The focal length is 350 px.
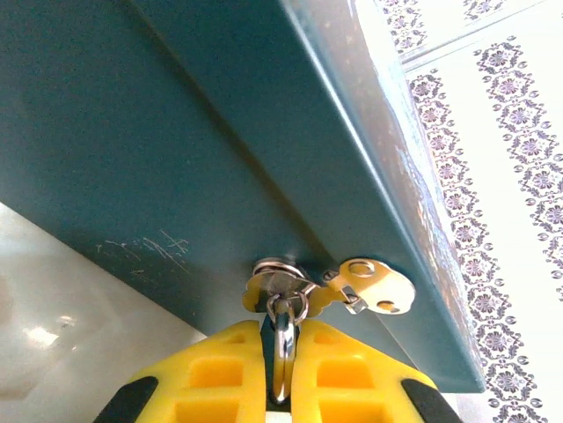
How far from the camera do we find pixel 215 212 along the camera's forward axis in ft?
0.217

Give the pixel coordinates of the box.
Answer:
(176, 132)

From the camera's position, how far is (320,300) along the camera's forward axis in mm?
84

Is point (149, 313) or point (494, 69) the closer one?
point (149, 313)

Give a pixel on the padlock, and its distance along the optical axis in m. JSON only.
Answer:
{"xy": [281, 366], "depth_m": 0.071}

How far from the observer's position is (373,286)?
0.244ft

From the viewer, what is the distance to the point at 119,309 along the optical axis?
94 mm

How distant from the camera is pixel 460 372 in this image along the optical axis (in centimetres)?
11.4

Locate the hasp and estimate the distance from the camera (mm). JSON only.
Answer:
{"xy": [369, 286], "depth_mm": 75}

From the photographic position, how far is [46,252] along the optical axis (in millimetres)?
81

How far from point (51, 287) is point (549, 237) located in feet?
2.189

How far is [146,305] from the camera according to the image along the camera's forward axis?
0.103 metres

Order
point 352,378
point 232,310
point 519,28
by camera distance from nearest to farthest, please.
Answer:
point 352,378 → point 232,310 → point 519,28

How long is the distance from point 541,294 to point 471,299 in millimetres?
96

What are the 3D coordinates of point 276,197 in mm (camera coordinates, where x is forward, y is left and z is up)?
(61, 0, 3)

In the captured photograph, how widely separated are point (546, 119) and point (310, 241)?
27.16 inches

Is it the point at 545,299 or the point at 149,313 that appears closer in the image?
the point at 149,313

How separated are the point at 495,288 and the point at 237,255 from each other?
621mm

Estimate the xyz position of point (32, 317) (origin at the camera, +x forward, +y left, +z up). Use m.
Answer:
(0.074, 0.053, -0.022)

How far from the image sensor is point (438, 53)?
66.7 cm
